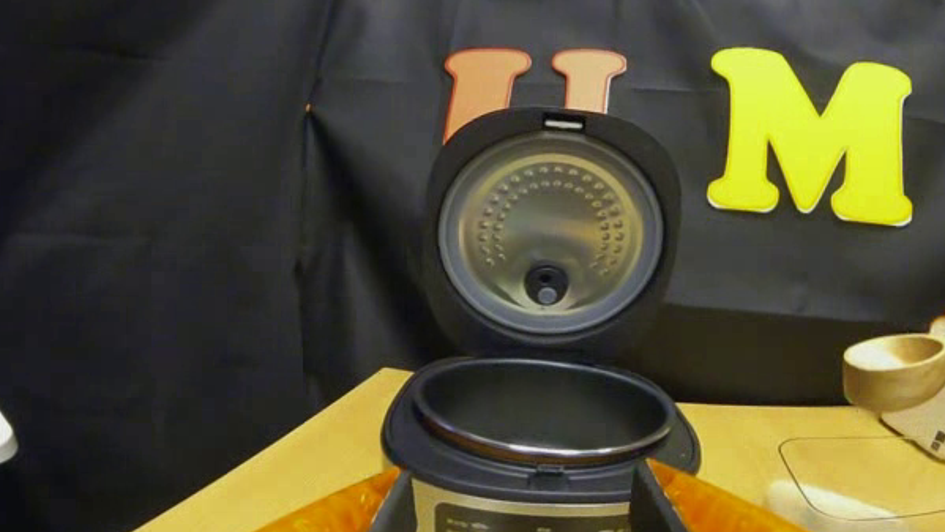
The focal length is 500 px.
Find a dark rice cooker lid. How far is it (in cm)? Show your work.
Location: (554, 177)
Edges: (430, 226), (674, 241)
Apparent span = √((674 − 430)² + (241 − 226)²) = 244 px
Actual span ≈ 20.9 cm
Distance from the camera = focal length × actual span ÷ apparent span = 500 × 20.9 ÷ 244 = 42.8 cm
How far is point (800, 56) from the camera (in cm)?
65.0
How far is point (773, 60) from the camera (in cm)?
66.8
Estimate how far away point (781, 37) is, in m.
0.659
